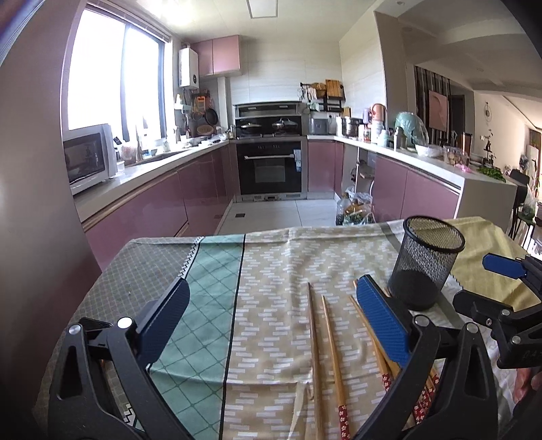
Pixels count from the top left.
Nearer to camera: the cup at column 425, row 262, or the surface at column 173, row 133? The cup at column 425, row 262 is closest.
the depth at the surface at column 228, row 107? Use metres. Estimated at 2.56 m.
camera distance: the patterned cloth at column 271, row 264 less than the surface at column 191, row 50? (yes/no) yes
